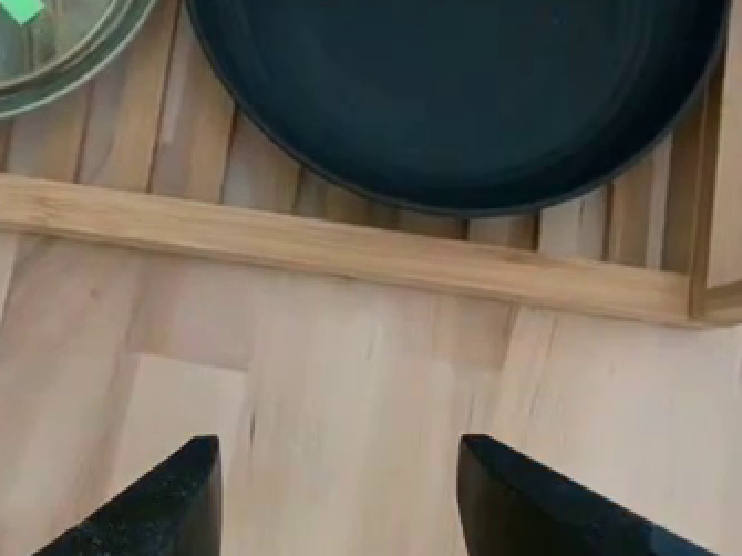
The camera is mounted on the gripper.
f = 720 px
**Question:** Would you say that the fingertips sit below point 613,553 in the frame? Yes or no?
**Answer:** no

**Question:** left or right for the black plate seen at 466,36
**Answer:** right

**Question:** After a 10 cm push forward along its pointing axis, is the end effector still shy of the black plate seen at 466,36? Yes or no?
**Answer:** yes

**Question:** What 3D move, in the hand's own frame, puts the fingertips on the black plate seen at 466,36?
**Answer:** right: 5.8 cm, then up: 6.9 cm, then forward: 19.3 cm

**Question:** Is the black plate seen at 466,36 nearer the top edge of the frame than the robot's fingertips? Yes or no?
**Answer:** yes

